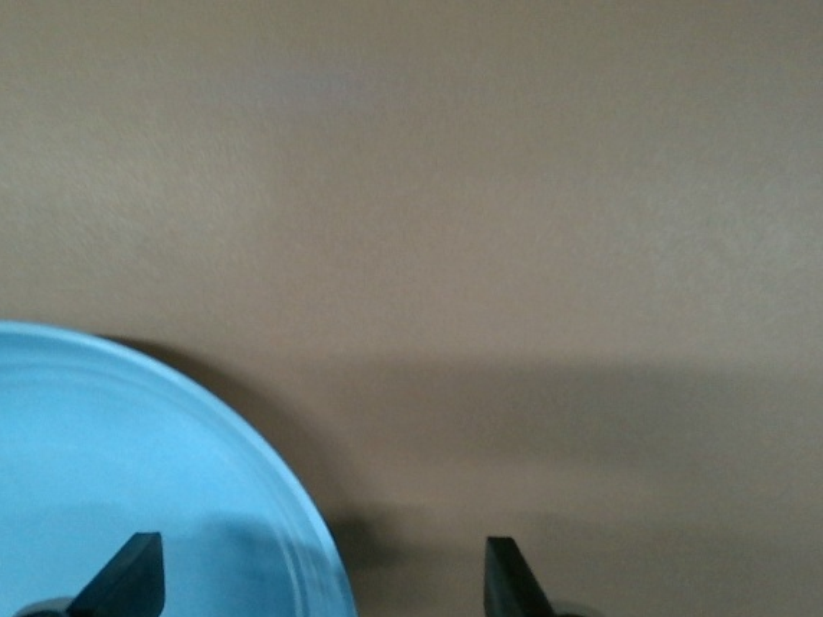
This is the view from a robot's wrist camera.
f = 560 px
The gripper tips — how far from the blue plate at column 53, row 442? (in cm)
9.0 centimetres
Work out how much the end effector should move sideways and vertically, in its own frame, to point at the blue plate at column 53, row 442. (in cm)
left 8.4 centimetres / up 3.0 centimetres
